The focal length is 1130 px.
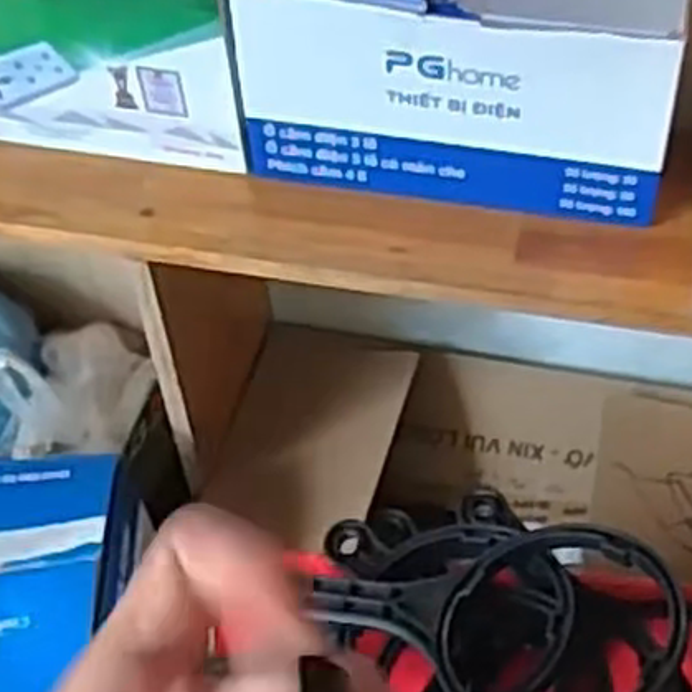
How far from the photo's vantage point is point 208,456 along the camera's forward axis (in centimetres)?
100.1

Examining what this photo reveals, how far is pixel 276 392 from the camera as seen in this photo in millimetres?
1045

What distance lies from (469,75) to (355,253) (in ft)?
0.46

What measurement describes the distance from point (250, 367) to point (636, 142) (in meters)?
0.46

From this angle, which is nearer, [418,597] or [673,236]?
[418,597]

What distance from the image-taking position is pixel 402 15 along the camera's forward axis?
70.0 cm

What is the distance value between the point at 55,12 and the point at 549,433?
533 millimetres

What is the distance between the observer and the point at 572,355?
1025mm

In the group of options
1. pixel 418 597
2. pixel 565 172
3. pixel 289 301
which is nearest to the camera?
pixel 418 597

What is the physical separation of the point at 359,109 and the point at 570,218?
0.16 meters

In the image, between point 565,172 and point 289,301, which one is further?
point 289,301

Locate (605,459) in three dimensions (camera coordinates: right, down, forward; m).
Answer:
(0.222, 0.097, 0.938)

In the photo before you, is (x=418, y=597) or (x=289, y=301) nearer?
(x=418, y=597)

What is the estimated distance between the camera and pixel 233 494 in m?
0.98

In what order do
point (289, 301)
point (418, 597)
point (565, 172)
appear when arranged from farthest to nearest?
point (289, 301)
point (565, 172)
point (418, 597)

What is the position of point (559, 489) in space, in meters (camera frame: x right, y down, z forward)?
(0.190, 0.128, 0.983)

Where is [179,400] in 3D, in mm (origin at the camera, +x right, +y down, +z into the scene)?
(-126, 43, 898)

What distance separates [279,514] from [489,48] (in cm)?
44.6

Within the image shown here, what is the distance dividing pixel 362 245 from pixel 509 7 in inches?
7.24

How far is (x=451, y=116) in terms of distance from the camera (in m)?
0.74

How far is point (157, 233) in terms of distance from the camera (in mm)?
788

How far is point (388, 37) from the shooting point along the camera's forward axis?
71.1cm

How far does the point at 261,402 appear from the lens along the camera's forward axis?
1.04 meters
